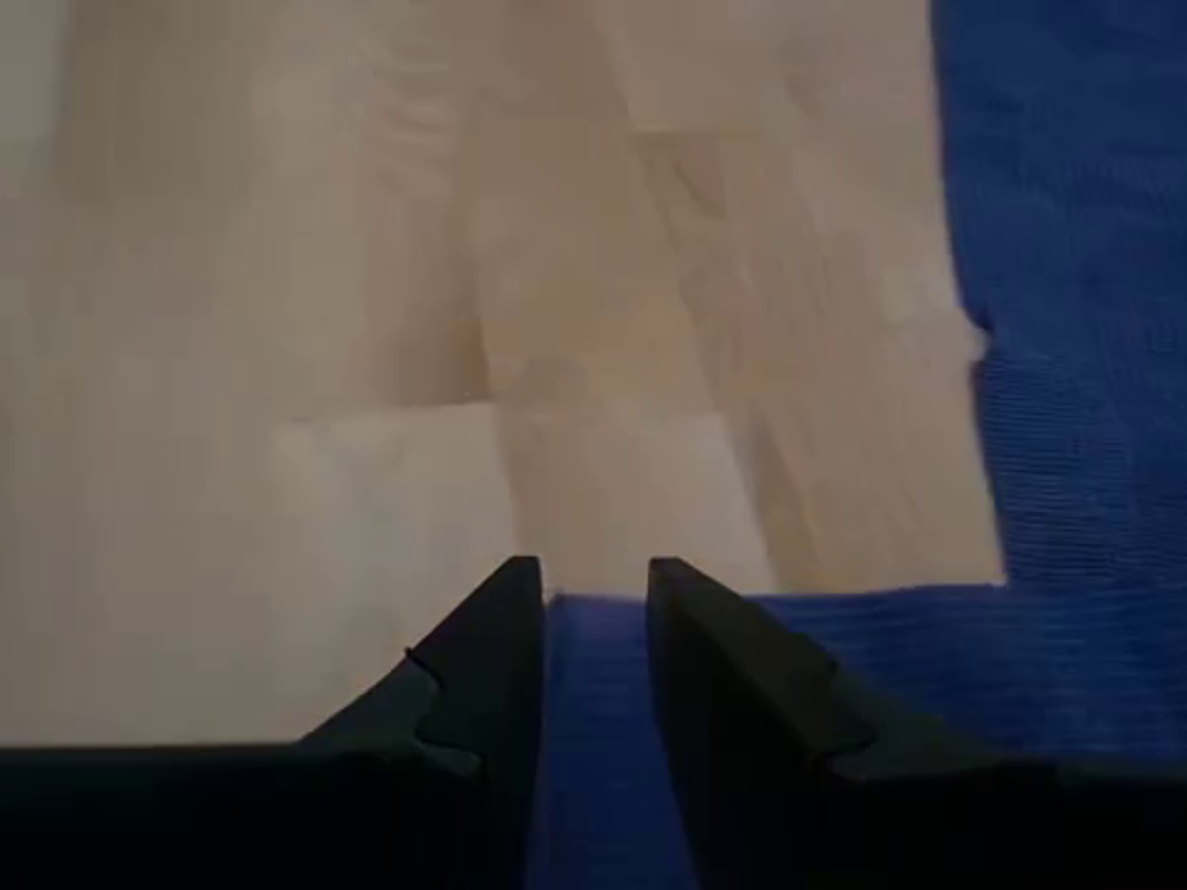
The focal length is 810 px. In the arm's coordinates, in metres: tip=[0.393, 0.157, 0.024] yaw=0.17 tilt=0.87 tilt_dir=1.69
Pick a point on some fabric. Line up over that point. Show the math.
Fabric: at (1116, 100)
Going straight down, the gripper lands at: (573, 636)
Gap right in the image ≈ 0.145 m
Gap up in the image ≈ 0.142 m
Image right, in the arm's axes = (cos(yaw), sin(yaw)) = (cos(0.17), sin(0.17)) = (0.986, 0.169)
Image up, in the arm's axes = (-sin(yaw), cos(yaw)) = (-0.169, 0.986)
Move = gap right × image right + gap up × image up = 0.145 × (0.986, 0.169) + 0.142 × (-0.169, 0.986) = (0.119, 0.165) m
Target = tip + move = (0.393, 0.157) + (0.119, 0.165) = (0.512, 0.322) m
Length of the move = √(0.119² + 0.165²) = 0.203 m
Lined up to begin with (within 0.02 m)? 0.203 ≥ 0.02, so no
